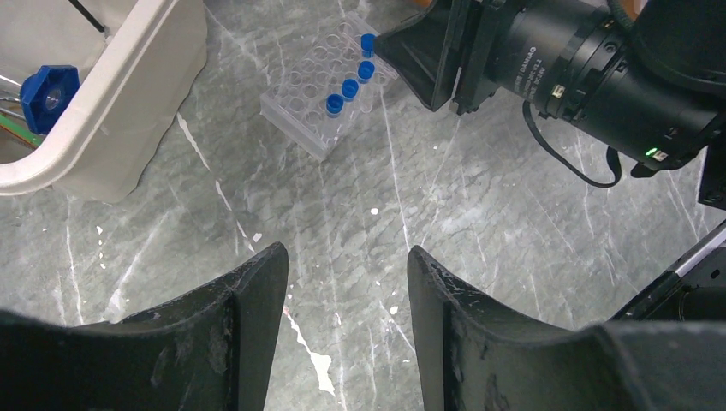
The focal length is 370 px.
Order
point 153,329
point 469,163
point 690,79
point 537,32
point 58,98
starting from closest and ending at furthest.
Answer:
point 153,329
point 690,79
point 537,32
point 58,98
point 469,163

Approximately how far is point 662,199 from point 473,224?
0.837ft

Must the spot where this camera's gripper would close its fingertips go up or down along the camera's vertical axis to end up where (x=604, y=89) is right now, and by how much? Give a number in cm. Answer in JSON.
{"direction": "up", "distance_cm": 7.7}

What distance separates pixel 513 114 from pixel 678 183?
232 millimetres

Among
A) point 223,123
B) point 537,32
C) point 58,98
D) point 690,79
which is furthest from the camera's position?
point 223,123

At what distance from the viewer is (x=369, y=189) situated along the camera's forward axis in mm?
364

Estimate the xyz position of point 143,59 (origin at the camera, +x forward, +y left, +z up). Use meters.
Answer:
(0.222, 0.132, 0.090)

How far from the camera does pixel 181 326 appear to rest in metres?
0.07

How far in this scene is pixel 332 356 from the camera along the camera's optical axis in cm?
32.3

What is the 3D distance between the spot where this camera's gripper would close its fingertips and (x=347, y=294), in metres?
0.20

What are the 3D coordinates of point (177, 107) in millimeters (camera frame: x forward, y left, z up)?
(331, 166, 90)

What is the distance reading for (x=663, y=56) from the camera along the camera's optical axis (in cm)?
15.4

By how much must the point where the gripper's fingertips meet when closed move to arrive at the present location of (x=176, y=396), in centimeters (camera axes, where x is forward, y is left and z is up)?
(-8.6, 2.6, -1.5)

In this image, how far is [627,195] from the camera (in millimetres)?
429

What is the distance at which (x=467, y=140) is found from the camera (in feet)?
1.31

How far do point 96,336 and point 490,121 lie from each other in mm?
424

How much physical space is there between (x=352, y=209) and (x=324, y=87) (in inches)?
5.06

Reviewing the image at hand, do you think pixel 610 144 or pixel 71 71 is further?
pixel 71 71

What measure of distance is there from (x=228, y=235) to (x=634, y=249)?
438 mm

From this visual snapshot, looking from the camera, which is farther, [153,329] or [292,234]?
[292,234]

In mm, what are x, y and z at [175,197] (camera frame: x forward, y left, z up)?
(325, 164, 9)

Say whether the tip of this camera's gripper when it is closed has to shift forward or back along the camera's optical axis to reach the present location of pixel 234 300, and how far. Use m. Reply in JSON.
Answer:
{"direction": "back", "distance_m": 0.060}

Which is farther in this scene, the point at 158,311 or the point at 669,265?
the point at 669,265

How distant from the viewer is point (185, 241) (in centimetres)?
31.8

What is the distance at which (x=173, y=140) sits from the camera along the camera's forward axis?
0.34 meters

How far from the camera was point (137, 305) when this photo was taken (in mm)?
300

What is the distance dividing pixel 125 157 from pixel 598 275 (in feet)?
1.51
